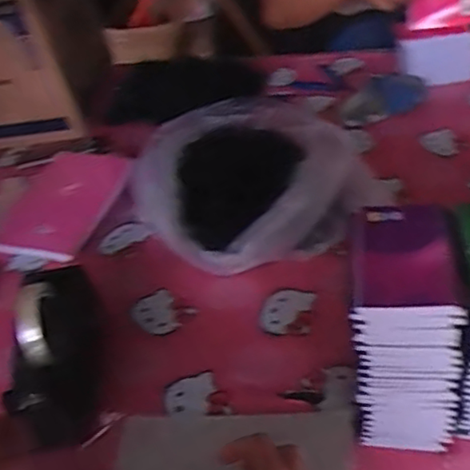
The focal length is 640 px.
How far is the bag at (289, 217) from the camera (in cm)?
95.9
